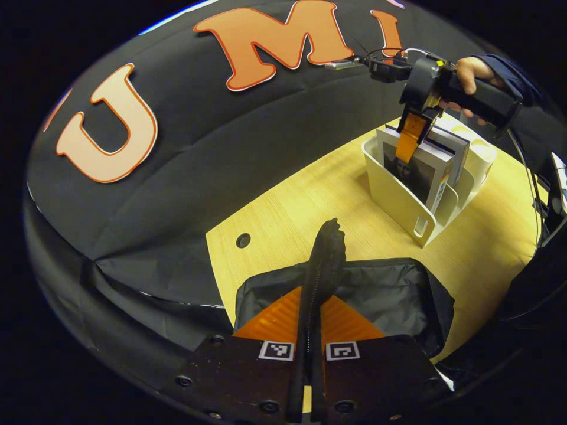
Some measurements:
Looking through the camera, the spot at [221, 271] is about 55.4 cm away.
Looking through the camera, the spot at [311, 95] is about 43.1 cm away.
Looking through the camera, the spot at [358, 229] is about 46.3 cm away.
Looking through the camera, the spot at [317, 343] is about 6.8 cm away.
Looking through the camera, the spot at [188, 254] is about 74.5 cm away.
Looking through the camera, the spot at [261, 177] is about 61.4 cm away.
From the viewpoint of this photo, the spot at [456, 241] is 31.9 cm away.
The distance separating the spot at [456, 241] and the spot at [261, 177] is roughly 62.0 cm.
